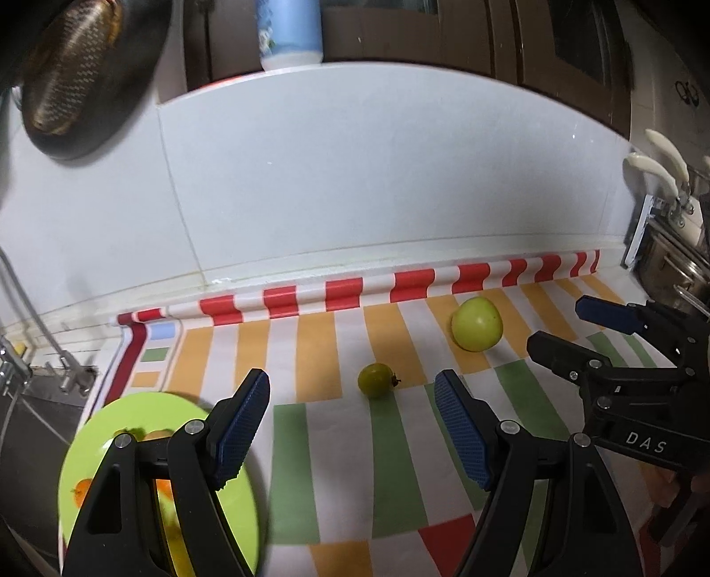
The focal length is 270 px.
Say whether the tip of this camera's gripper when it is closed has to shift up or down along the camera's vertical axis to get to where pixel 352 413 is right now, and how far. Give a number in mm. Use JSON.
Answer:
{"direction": "down", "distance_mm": 52}

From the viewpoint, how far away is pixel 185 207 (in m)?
0.220

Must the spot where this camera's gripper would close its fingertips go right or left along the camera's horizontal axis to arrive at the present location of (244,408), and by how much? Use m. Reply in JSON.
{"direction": "left", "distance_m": 0.037}

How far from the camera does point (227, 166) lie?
0.677 ft

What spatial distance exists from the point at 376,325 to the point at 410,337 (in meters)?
0.037

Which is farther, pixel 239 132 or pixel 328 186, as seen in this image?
pixel 328 186

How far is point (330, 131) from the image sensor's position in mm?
204

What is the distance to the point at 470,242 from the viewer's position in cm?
29.4

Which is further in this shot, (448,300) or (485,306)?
(448,300)

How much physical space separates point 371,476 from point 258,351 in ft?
0.520

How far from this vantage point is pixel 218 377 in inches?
9.08

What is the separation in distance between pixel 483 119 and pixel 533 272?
207 mm

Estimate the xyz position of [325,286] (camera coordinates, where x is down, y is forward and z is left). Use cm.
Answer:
(-1.5, 27.1, 2.6)

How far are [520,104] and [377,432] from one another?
1.135 ft

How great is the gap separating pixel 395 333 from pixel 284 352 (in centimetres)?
10.9

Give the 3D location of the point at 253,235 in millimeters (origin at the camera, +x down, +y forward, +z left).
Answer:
(-67, 254, 98)

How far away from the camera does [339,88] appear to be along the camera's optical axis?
0.179m

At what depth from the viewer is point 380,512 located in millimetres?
138

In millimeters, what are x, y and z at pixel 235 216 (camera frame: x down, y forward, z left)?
(-83, 238, 112)

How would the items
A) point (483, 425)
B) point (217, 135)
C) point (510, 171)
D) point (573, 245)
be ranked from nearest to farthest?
point (483, 425)
point (217, 135)
point (510, 171)
point (573, 245)

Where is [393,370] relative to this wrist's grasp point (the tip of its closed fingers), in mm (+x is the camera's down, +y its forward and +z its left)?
(25, 100, -37)

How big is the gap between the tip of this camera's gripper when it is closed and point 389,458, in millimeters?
89

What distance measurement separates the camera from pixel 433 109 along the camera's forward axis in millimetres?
198

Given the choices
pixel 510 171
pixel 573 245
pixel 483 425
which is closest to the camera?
pixel 483 425

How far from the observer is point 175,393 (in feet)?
0.704

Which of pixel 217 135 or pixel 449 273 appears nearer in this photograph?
pixel 217 135

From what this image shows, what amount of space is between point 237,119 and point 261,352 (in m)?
0.220
